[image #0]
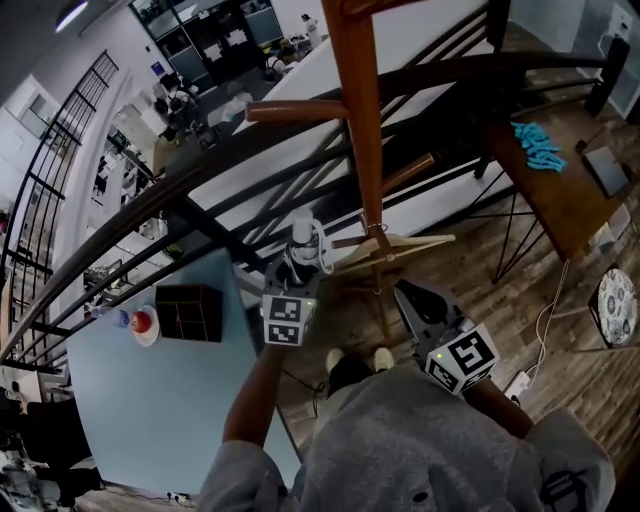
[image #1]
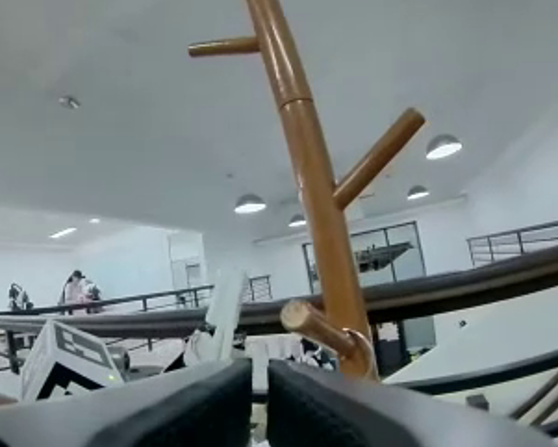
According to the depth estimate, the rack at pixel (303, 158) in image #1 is 0.23m from the camera.
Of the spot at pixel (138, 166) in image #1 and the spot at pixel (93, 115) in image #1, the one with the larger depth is the spot at pixel (138, 166) in image #1.
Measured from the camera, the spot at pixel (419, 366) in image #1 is 1.86m away.
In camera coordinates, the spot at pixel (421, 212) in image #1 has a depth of 6.24m.
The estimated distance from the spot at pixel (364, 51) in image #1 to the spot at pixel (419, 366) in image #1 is 3.43m.
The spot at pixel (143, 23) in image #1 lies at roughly 2.24m from the camera.
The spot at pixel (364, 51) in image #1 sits 3.10m from the camera.
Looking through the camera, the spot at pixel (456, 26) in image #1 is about 2.69m away.
